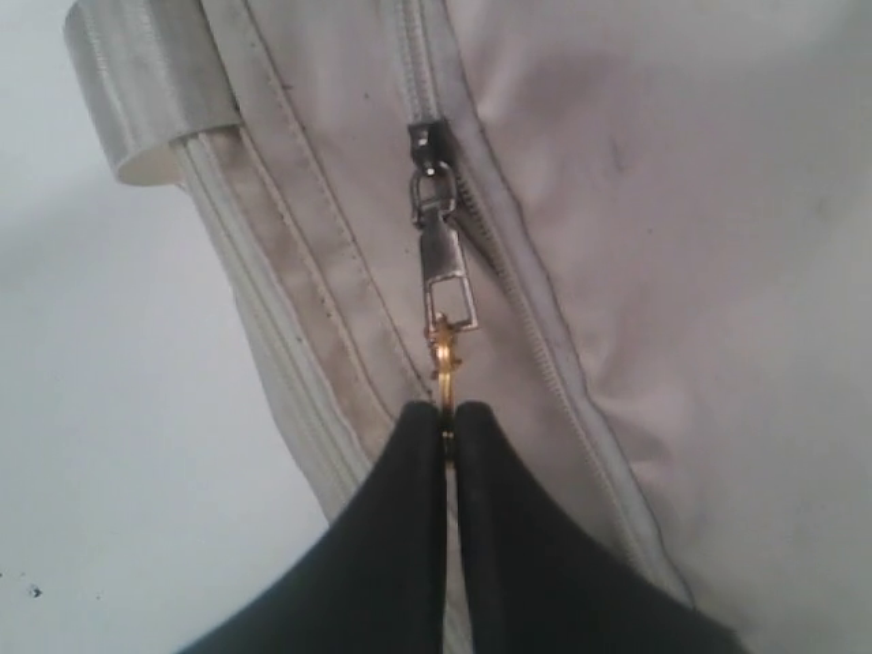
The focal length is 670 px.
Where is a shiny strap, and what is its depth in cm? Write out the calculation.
Pixel: (153, 81)
Edge pixels: (87, 104), (220, 60)
Size in the image = sqrt((220 - 87)**2 + (104 - 60)**2) = 140 px
True size ~ 3.6 cm
Distance from the camera = focal length * true size / size in the image = 670 * 3.6 / 140 = 17.2 cm
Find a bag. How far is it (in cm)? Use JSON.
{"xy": [589, 108], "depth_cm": 17.0}
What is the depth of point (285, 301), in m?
0.169
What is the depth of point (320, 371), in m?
0.170
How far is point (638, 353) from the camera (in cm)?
17.9
